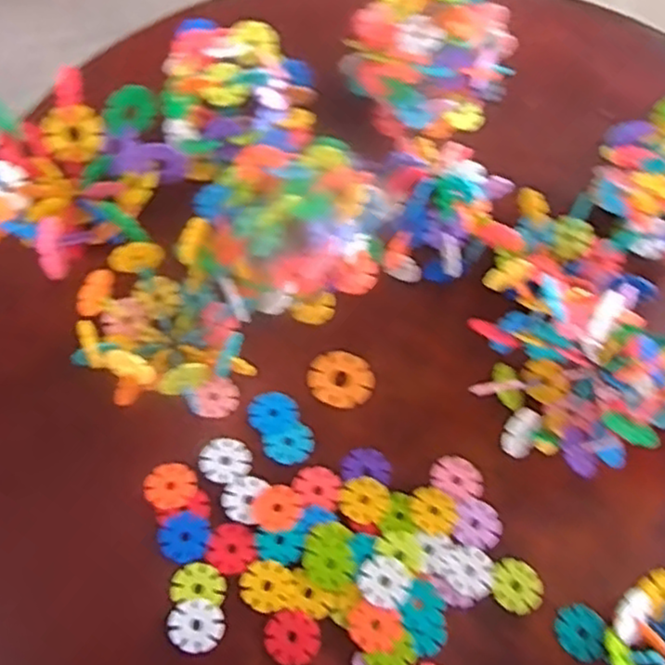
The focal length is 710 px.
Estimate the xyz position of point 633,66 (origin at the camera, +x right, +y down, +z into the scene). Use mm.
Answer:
(295, -261, 711)

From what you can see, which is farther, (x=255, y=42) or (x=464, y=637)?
(x=255, y=42)

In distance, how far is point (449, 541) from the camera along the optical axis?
18.48 inches

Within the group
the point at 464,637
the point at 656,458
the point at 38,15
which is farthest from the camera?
the point at 38,15

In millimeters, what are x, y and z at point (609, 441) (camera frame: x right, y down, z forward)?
(177, 70, 458)

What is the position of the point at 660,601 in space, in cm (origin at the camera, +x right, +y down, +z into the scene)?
(20.1, 16.5, 44.0)

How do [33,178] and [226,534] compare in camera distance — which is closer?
[226,534]

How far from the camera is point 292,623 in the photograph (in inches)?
17.26

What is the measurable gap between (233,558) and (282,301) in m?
0.172

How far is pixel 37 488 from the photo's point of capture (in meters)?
0.474

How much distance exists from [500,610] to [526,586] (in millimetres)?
23

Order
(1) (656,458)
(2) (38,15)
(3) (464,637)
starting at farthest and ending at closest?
(2) (38,15) → (1) (656,458) → (3) (464,637)

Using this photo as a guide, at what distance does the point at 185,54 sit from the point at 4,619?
0.412 m

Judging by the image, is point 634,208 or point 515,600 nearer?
point 515,600

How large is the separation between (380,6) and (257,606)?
452 millimetres

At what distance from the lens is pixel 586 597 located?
1.522ft

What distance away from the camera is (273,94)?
526 mm

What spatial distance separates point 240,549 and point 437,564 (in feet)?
0.425

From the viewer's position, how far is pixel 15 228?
1.643 feet

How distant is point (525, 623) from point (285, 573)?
6.16 inches

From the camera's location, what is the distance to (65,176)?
545 millimetres

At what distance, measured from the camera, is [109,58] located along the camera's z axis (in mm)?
647

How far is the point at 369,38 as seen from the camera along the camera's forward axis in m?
0.565
